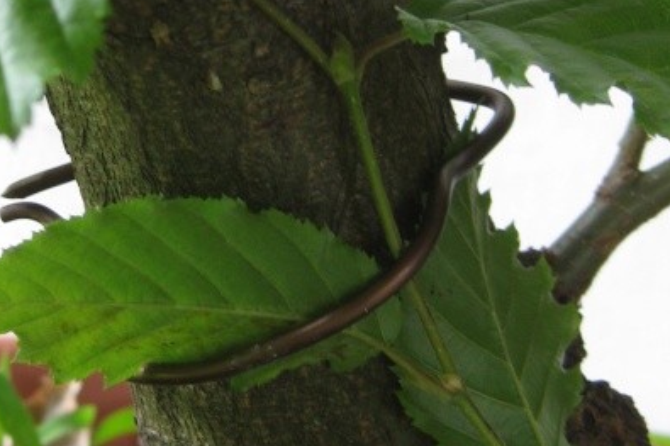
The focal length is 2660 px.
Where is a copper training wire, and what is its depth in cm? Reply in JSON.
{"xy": [346, 307], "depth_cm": 32.0}
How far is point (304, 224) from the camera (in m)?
0.317
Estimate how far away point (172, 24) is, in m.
0.309
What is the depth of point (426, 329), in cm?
33.8
